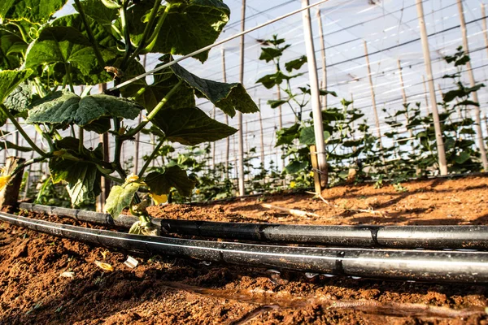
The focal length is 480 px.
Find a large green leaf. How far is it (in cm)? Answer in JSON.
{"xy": [80, 109], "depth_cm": 63.6}
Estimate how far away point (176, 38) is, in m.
0.77
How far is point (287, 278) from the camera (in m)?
0.63
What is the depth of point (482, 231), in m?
0.61
